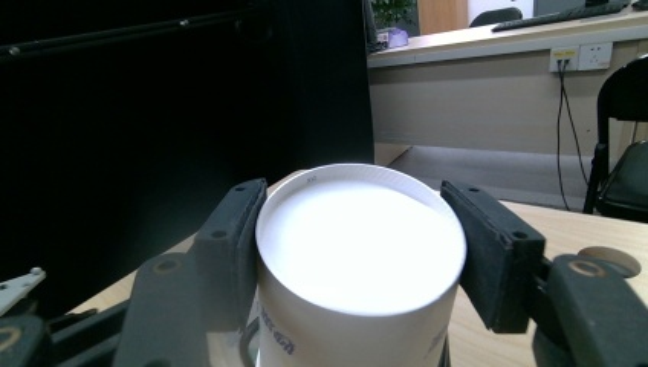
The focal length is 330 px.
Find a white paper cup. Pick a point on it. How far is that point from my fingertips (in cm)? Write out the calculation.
Where the fingertips would meet: pixel (349, 202), depth: about 11.2 cm
White paper cup: pixel (361, 240), depth: about 8.3 cm
Ahead = object depth - fingertip depth = 8.3 - 11.2 = -2.9 cm
Right of the fingertips: about 0.1 cm
Down from the fingertips: about 0.8 cm
Distance = sqrt(ahead^2 + right^2 + down^2) = sqrt((-2.9)^2 + 0.1^2 + 0.8^2) = 3.0 cm
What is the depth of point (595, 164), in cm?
85.0
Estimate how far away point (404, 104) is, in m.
1.67
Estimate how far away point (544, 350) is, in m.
0.07
